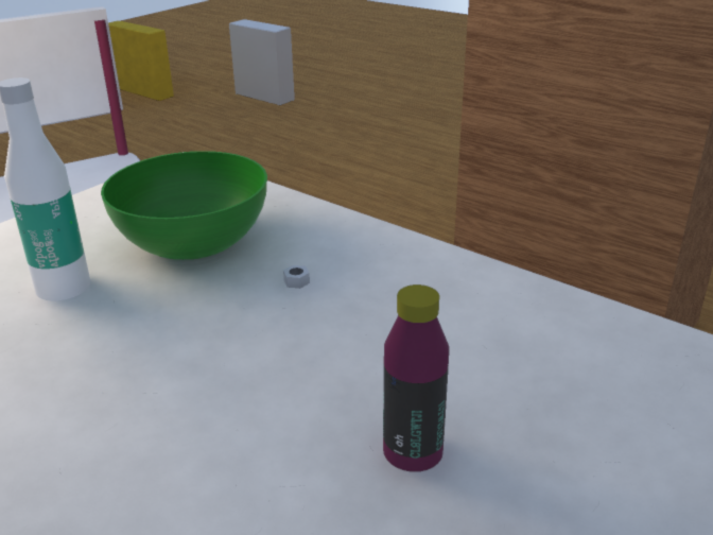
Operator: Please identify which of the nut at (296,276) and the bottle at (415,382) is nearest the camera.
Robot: The bottle.
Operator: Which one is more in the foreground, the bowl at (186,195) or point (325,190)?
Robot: The bowl at (186,195).
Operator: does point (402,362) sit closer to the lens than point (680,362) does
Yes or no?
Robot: Yes.
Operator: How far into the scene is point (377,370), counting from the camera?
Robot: 27.7 inches.
